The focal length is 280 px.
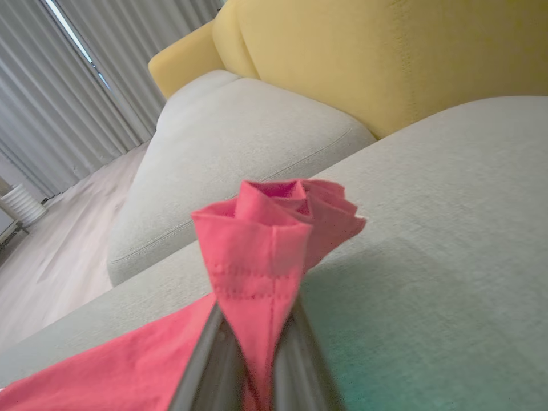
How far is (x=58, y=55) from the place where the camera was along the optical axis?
2748 millimetres

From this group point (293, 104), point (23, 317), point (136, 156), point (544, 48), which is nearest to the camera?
point (544, 48)

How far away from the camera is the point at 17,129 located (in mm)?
2882

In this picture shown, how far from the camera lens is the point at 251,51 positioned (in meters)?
1.271

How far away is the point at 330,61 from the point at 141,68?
10.117 feet

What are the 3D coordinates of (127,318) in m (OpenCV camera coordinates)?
(-0.144, 0.111, 0.259)

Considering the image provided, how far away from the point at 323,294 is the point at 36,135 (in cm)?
392.6

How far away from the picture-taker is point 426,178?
0.832ft

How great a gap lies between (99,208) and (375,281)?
7.470 ft

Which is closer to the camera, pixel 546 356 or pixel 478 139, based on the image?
pixel 546 356

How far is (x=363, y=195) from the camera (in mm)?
269

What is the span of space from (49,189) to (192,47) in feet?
8.064

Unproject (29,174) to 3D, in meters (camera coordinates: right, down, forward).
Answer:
(-2.841, -0.364, 3.078)

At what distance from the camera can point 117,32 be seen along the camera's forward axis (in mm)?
2813

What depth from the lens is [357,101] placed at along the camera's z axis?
54.9cm

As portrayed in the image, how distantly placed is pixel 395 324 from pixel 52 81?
3.807 m

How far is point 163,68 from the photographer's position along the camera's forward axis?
2.364 metres

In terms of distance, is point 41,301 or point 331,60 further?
point 41,301

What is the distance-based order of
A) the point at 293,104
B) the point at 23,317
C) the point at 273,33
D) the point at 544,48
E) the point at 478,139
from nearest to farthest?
the point at 478,139
the point at 544,48
the point at 293,104
the point at 273,33
the point at 23,317

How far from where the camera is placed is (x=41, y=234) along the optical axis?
2145 millimetres

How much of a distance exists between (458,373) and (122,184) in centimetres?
251.0

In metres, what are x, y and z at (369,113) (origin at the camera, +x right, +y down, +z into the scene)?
(0.169, -0.164, 0.529)

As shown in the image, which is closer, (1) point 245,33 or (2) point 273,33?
(2) point 273,33
